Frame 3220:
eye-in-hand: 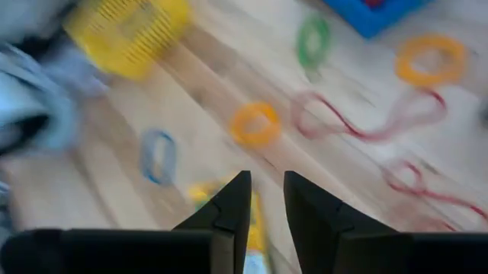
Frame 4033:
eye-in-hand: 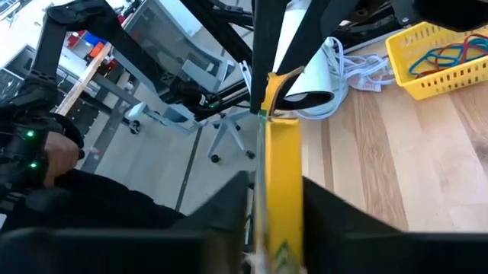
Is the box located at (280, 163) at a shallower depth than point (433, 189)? yep
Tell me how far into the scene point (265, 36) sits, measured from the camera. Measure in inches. 3.8 inches
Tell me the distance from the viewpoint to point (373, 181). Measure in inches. 14.0 inches
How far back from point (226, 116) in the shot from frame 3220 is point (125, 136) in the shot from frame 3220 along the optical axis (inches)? 2.0 inches
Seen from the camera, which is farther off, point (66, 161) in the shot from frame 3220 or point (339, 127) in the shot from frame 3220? point (66, 161) in the shot from frame 3220
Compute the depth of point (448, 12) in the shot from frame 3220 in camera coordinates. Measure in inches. 9.2 inches
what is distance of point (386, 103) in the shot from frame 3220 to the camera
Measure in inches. 9.2 inches
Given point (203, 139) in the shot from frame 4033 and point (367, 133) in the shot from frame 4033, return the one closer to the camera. point (367, 133) in the shot from frame 4033
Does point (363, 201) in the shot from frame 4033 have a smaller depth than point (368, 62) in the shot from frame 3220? nope
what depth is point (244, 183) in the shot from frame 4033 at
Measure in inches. 3.5 inches
